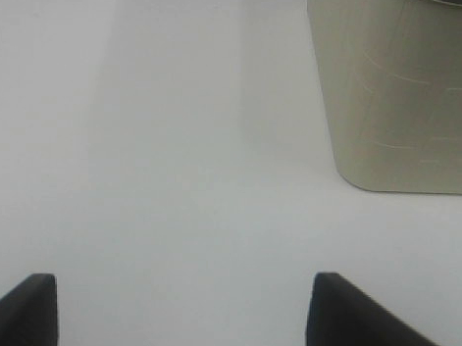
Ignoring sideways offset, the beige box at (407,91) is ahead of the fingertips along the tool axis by 23.1 centimeters.
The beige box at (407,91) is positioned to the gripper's right.
